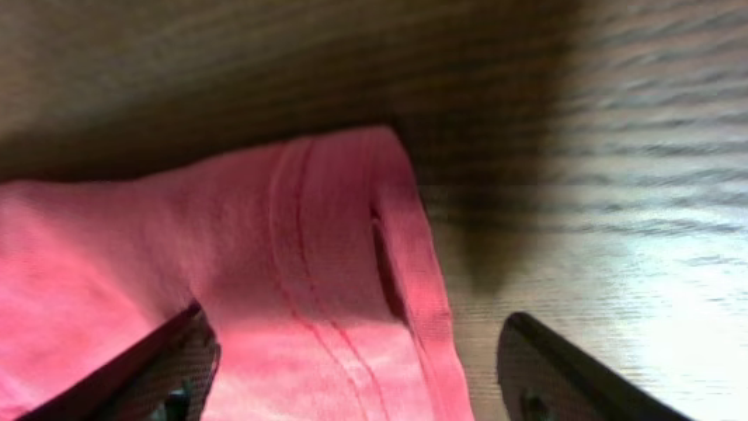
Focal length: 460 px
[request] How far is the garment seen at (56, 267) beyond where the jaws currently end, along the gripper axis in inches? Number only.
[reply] 0.9
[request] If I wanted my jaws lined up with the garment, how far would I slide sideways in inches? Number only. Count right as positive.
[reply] -3.0
